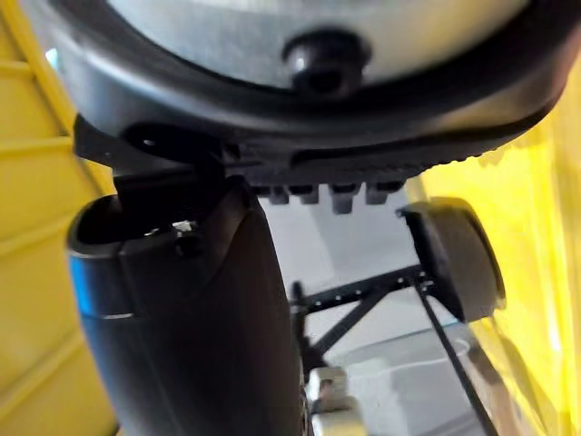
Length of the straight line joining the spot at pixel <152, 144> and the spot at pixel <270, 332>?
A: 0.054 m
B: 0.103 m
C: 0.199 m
A

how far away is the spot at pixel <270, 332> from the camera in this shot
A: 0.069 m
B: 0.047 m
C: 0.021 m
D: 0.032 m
A

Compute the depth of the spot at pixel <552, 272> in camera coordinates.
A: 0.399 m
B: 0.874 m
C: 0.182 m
C

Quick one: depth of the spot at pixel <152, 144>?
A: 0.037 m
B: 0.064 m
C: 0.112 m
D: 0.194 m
B

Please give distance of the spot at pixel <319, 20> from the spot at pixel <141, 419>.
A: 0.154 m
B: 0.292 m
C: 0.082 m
C

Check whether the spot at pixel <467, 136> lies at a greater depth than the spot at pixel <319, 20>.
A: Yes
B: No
A

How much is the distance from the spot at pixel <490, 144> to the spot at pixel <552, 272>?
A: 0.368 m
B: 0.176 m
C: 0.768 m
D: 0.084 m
B

